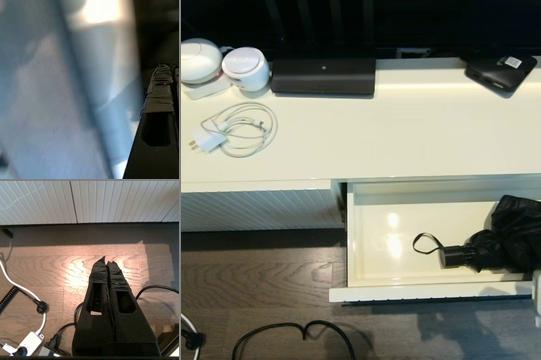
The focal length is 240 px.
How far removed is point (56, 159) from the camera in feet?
2.250

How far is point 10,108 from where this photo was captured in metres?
0.599

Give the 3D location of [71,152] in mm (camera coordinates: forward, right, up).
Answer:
(679, -45, -170)

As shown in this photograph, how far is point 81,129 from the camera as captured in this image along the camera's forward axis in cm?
64.5

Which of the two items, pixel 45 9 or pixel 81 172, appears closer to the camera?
pixel 45 9

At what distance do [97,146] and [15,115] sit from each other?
22.3cm

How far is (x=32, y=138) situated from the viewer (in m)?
0.643

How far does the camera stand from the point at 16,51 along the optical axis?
0.541 meters

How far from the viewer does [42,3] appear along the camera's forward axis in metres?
0.499

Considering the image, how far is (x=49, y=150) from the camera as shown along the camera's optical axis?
0.668 meters

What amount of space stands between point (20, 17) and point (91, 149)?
0.378m

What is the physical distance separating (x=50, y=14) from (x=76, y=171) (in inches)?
17.29

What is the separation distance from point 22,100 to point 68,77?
0.376 feet

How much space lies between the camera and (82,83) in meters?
0.584

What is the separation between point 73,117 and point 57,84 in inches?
3.89

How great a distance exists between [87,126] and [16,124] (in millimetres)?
163

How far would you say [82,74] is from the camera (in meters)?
0.575

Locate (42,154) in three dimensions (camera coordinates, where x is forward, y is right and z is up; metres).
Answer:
(0.671, -0.118, -0.168)

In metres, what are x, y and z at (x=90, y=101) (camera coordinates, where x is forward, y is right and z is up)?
(0.608, 0.004, -0.031)
